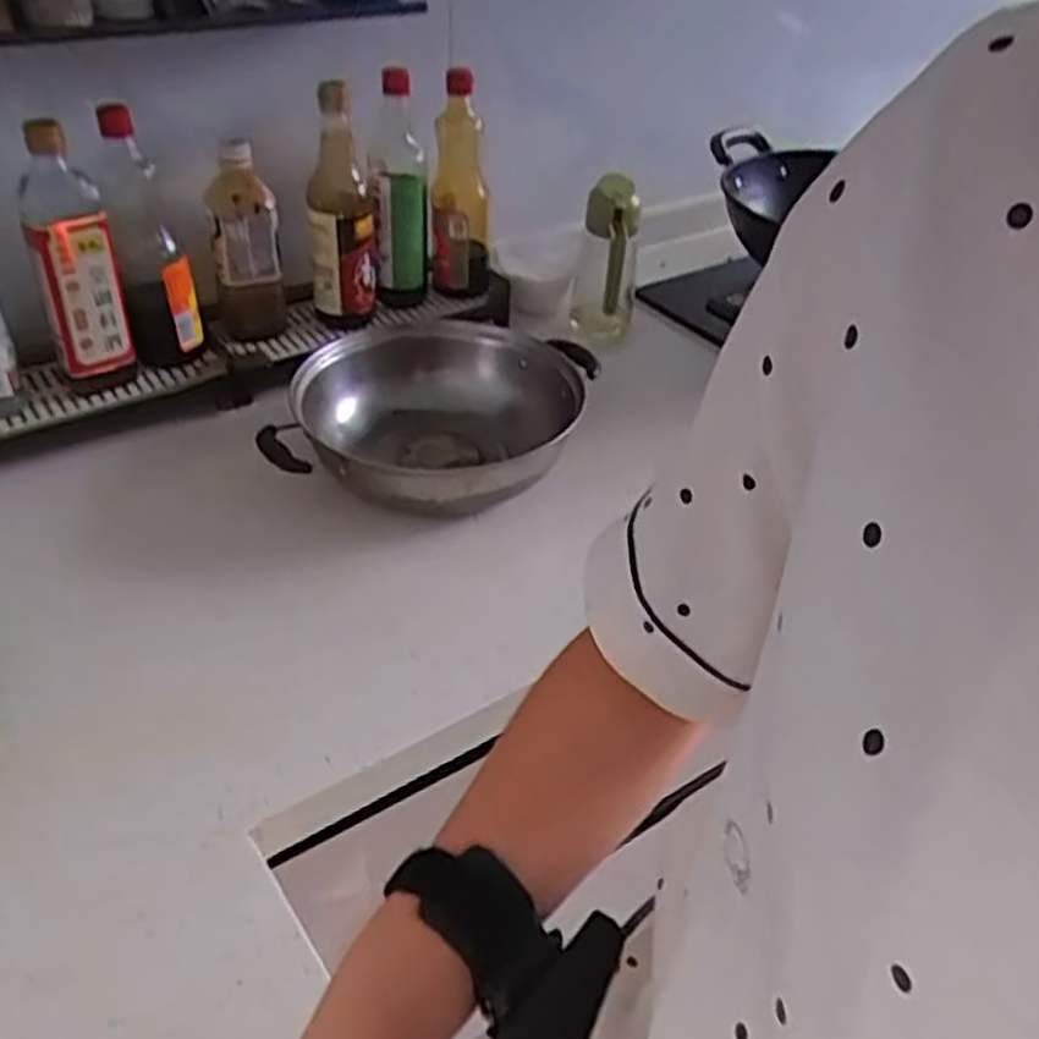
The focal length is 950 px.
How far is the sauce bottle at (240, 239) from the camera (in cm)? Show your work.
Opposite edges: (232, 139), (258, 340)
Actual span ≈ 19.5 cm
Apparent span = √((258 − 232)² + (340 − 139)²) = 203 px
Distance = focal length × actual span ÷ apparent span = 950 × 19.5 ÷ 203 = 91.3 cm
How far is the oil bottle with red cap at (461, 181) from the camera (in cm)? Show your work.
Opposite edges: (461, 66), (461, 296)
Actual span ≈ 24.2 cm
Apparent span = 296 − 66 = 230 px
Distance = focal length × actual span ÷ apparent span = 950 × 24.2 ÷ 230 = 100.0 cm
